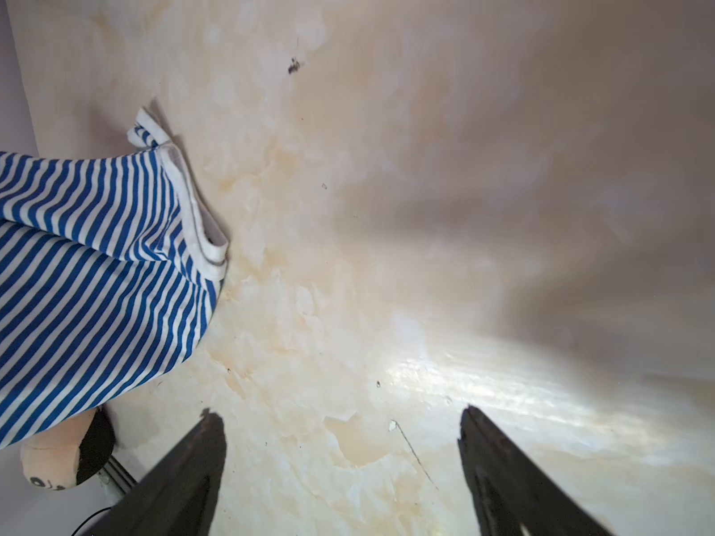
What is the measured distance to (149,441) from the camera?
0.369 m

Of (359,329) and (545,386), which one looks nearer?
(545,386)

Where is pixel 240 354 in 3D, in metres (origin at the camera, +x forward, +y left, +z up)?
(0.224, 0.089, -0.060)

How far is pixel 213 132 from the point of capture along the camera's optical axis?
19.2 centimetres

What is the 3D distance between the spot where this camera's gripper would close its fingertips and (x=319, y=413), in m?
0.101

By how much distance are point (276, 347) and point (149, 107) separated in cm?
20.9

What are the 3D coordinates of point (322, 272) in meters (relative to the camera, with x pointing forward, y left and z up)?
(0.165, 0.020, -0.002)

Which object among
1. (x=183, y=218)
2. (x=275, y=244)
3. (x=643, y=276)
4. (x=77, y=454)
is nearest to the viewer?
(x=643, y=276)

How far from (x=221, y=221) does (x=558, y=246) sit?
7.65 inches

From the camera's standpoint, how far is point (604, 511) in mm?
116

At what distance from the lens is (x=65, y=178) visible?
228 millimetres

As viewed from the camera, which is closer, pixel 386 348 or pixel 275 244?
pixel 386 348

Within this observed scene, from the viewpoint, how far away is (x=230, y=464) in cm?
26.4

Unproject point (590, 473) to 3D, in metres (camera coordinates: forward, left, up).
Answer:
(0.115, -0.083, -0.069)

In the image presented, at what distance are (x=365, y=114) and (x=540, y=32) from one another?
0.066 meters

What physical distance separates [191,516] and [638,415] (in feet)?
0.451

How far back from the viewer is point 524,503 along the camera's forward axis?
6.8 centimetres

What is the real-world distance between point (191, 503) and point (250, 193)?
149mm

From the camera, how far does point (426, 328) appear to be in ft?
0.454

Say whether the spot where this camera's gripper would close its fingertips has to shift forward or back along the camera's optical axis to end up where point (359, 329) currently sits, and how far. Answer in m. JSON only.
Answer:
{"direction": "forward", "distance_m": 0.063}

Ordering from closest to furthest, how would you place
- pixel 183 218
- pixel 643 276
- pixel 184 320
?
pixel 643 276
pixel 183 218
pixel 184 320

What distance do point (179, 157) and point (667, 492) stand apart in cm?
29.6

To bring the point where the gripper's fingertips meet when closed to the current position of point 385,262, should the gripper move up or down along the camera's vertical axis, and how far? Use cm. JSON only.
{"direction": "up", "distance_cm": 4.9}

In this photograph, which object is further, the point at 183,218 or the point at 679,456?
the point at 183,218

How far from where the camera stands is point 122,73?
24.4cm

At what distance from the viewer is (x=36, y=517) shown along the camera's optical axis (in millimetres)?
485

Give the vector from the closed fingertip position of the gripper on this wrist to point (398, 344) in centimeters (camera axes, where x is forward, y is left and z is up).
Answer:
(5.2, -2.5, 1.2)
